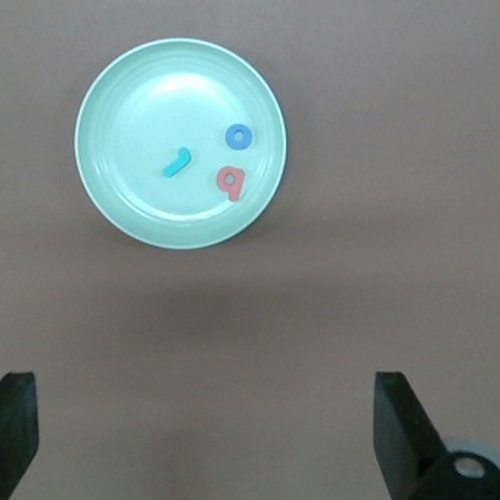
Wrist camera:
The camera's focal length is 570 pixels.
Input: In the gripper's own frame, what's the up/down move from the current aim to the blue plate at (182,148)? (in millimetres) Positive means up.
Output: 48
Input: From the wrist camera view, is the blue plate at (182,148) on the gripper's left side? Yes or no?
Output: Yes.
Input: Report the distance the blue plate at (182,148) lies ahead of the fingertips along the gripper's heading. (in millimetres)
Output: 393
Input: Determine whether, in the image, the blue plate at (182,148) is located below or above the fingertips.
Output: Above.
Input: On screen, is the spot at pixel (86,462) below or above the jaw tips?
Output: Below.
